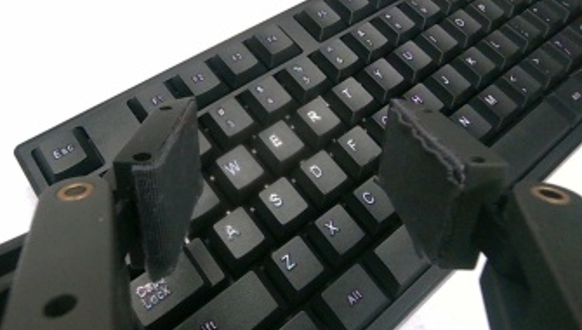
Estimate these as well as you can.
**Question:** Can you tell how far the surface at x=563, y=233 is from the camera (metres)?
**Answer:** Around 0.065 metres.

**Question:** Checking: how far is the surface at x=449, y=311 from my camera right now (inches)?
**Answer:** Looks like 5.6 inches.

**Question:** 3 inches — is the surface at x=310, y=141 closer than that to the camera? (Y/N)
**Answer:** N

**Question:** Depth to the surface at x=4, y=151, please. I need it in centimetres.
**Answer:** The surface at x=4, y=151 sits about 14.1 centimetres away.

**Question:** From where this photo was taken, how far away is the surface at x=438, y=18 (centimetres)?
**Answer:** That's 18.7 centimetres.

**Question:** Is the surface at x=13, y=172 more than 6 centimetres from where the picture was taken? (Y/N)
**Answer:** Y

